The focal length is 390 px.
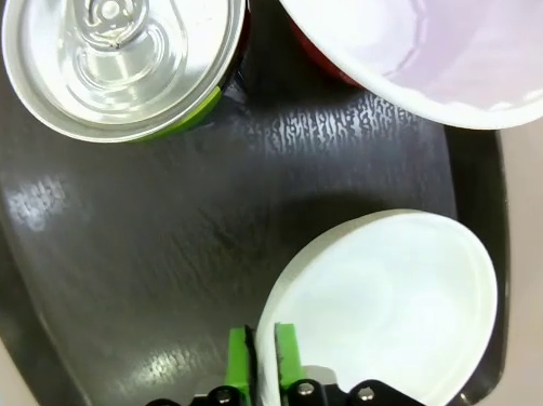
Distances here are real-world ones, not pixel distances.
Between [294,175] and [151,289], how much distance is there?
99mm

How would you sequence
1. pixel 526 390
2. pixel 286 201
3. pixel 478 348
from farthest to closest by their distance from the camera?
pixel 526 390, pixel 286 201, pixel 478 348

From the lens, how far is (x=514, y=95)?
0.083 m

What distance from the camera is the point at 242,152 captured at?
18.5cm

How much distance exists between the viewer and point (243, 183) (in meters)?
0.189

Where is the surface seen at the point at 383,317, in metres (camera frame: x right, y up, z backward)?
(0.047, -0.048, -0.155)

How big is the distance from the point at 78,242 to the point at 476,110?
0.199 meters

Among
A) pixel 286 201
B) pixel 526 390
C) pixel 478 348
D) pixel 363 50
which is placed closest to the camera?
pixel 478 348

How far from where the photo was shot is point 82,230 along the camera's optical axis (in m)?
0.196

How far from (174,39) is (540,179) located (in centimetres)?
21.7

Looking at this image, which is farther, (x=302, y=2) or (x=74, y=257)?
(x=74, y=257)

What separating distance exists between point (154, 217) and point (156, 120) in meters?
0.133

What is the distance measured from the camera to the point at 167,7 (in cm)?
6.4

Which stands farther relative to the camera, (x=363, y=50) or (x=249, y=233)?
(x=249, y=233)

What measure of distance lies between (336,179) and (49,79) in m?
0.144

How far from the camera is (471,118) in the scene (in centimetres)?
7.5

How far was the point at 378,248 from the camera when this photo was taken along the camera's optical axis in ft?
0.477

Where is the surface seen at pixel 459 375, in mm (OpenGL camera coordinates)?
(81, -73, -143)

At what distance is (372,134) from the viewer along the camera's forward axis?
0.182m

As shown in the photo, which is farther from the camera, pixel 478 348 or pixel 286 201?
pixel 286 201

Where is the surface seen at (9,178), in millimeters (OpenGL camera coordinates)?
(-149, 14, -189)

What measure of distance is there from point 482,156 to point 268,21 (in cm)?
11.9

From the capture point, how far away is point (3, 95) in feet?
0.581
